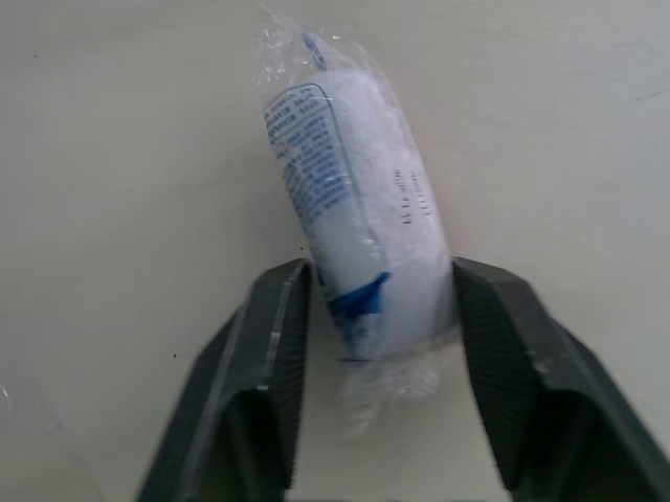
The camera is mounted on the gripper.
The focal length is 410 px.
[INFO] pixel x=523, y=338 camera distance: 6.5 cm
[INFO] pixel x=504, y=245 distance from viewpoint: 10.4 cm
[INFO] farthest of pixel x=530, y=54 and pixel x=473, y=304: pixel x=530, y=54
